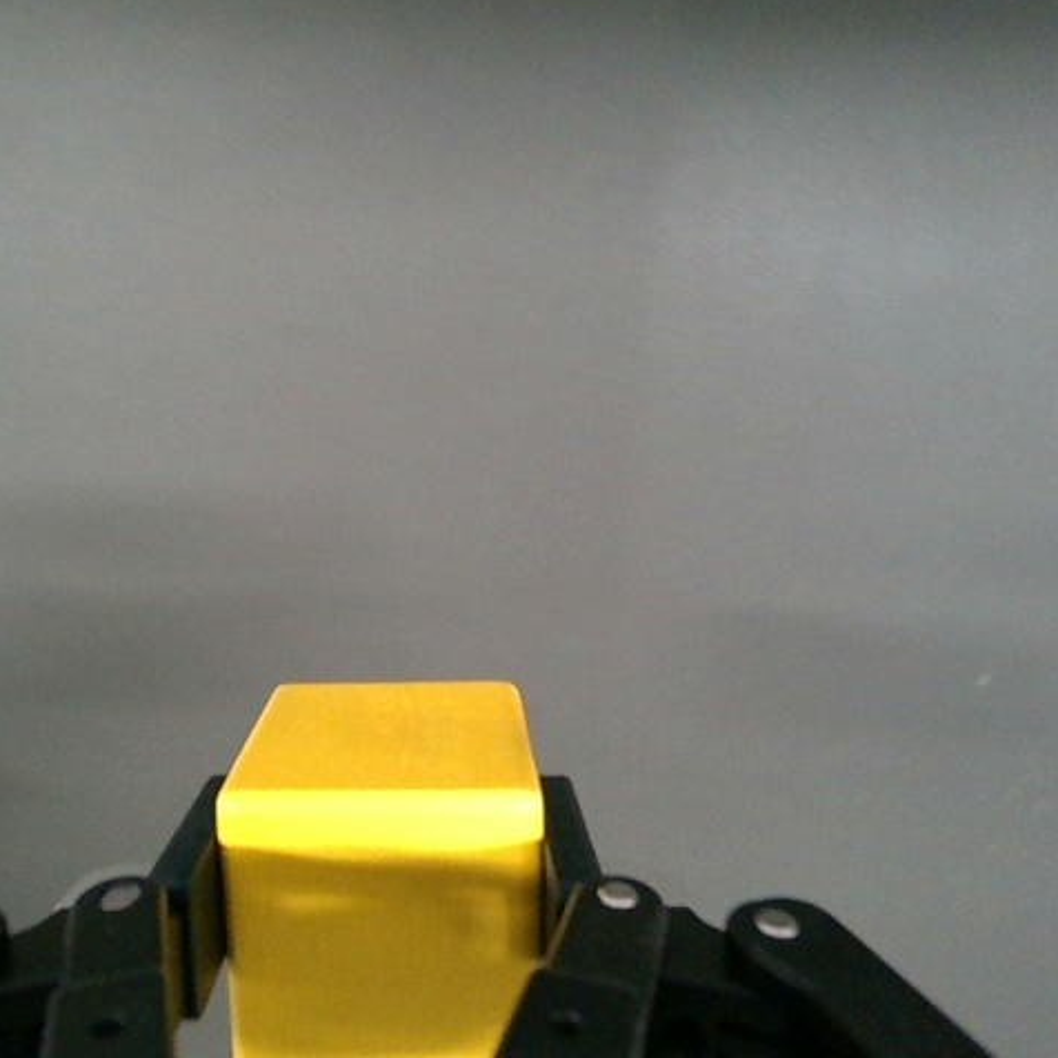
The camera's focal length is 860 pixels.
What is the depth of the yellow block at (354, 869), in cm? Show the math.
Actual size ~ 4.7 cm
Edge pixels: (226, 872), (539, 867)
Size in the image = sqrt((539 - 226)**2 + (872 - 867)**2) = 313 px
Distance from the camera = focal length * actual size / size in the image = 860 * 4.7 / 313 = 12.9 cm
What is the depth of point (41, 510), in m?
0.449
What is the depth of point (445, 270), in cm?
41.3
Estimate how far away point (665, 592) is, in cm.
45.0
